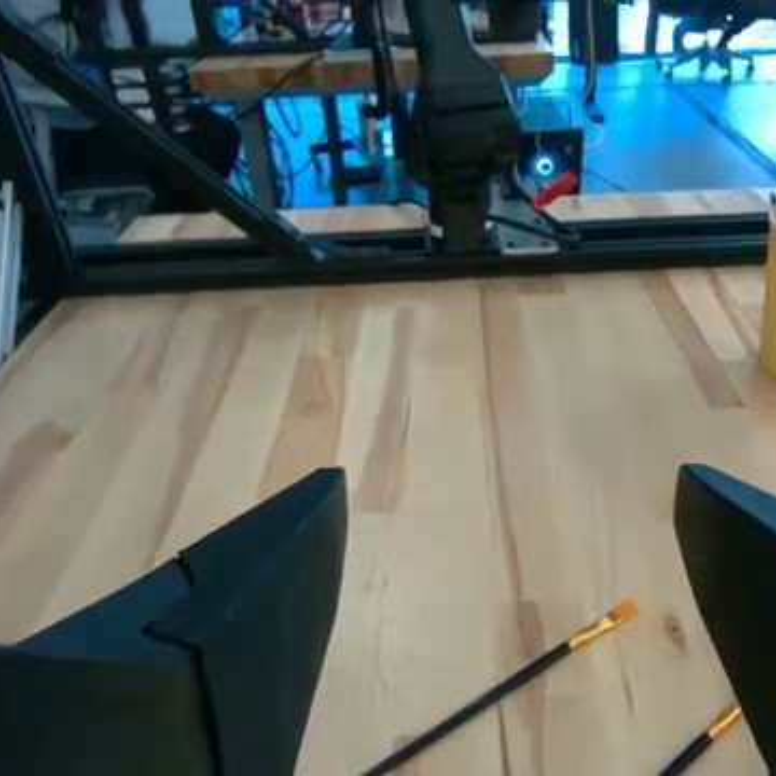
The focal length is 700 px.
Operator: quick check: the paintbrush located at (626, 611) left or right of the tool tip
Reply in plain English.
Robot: Relative to my fingers, the paintbrush located at (626, 611) is on my right.
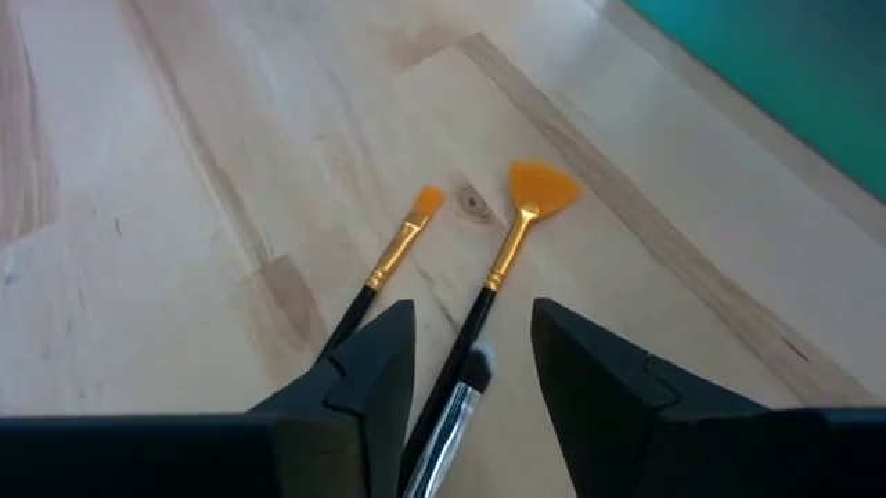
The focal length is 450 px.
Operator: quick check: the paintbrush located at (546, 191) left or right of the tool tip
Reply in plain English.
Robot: Relative to my fingers, the paintbrush located at (546, 191) is on my right.
